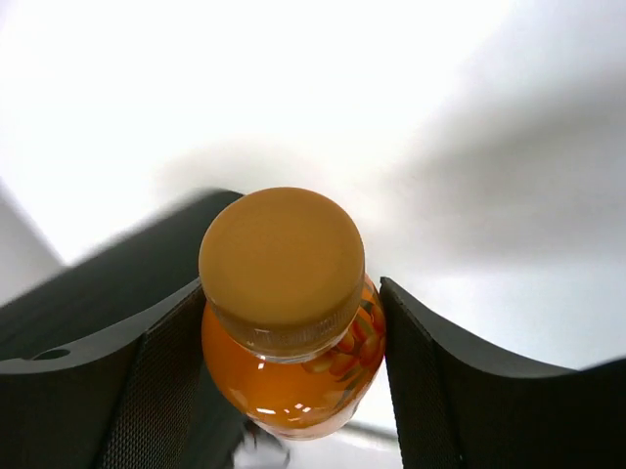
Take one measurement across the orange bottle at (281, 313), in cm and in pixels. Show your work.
Physical size ≈ 5.8 cm
Opposite edges: (204, 317), (381, 309)
Apparent size = √((381 − 204)² + (317 − 309)²) = 177 px
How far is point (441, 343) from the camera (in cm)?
8.4
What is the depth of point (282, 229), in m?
0.093
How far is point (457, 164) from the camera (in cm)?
27.2
